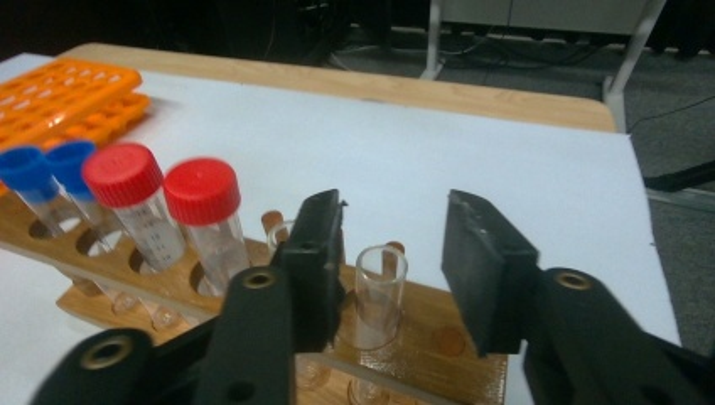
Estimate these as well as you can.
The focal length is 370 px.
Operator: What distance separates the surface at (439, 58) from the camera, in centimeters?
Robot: The camera is 181.3 cm from the surface at (439, 58).
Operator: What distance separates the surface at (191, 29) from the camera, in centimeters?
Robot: The camera is 145.8 cm from the surface at (191, 29).
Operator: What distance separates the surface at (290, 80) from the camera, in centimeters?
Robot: The camera is 47.6 cm from the surface at (290, 80).
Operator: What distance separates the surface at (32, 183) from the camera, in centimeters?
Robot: The camera is 14.0 cm from the surface at (32, 183).
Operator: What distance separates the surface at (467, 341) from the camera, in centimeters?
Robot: The camera is 11.3 cm from the surface at (467, 341).
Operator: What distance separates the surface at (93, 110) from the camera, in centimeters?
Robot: The camera is 33.3 cm from the surface at (93, 110).
